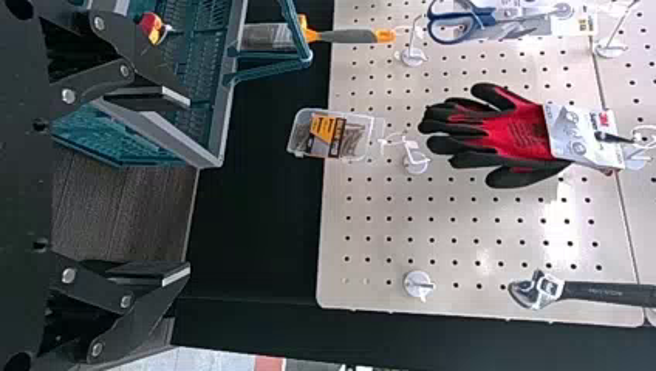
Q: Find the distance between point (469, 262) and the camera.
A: 445 mm
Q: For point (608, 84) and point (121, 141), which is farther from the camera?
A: point (608, 84)
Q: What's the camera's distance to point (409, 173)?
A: 490 mm
